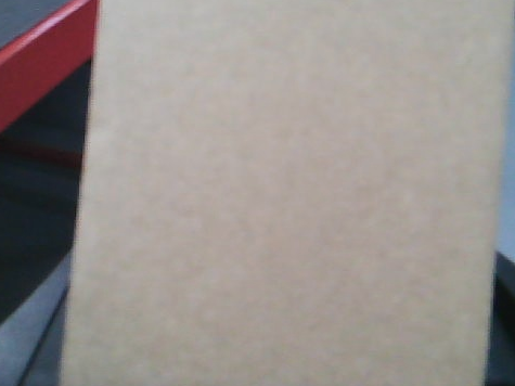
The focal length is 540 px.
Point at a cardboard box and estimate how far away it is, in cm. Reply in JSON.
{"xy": [298, 132], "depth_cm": 7.1}
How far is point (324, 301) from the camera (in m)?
0.069
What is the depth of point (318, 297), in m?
0.069
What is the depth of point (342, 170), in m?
0.070
